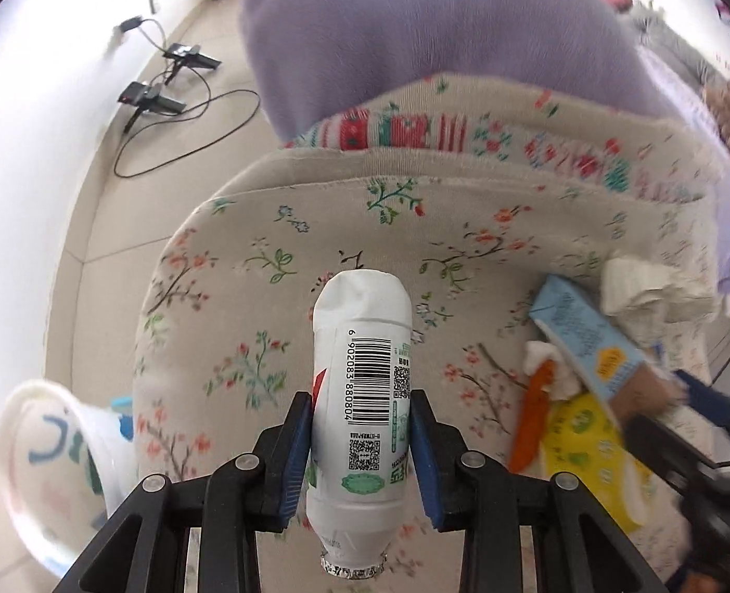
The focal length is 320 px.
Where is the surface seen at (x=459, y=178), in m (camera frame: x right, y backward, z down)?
(0.048, -0.151, -0.061)

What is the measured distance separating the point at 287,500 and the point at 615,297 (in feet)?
0.561

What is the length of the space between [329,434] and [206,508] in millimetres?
50

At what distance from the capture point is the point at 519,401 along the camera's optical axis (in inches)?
7.66

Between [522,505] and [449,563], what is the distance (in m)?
0.149

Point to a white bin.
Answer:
[54, 463]

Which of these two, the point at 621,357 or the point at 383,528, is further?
the point at 621,357

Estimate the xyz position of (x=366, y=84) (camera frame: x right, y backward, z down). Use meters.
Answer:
(0.001, -0.136, -0.108)

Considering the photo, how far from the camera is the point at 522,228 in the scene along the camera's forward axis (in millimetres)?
162

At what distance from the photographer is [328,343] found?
10.9 centimetres

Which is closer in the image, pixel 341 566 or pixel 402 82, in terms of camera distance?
pixel 341 566

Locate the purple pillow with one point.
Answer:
[439,31]

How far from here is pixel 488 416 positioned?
0.189 m

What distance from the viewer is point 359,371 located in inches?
4.01

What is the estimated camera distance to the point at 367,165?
0.155m

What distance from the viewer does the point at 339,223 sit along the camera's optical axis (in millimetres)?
184

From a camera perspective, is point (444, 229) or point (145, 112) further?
point (145, 112)

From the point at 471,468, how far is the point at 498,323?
0.163 metres

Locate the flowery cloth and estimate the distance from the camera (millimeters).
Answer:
(246, 301), 196 millimeters

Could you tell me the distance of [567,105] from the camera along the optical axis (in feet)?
0.372
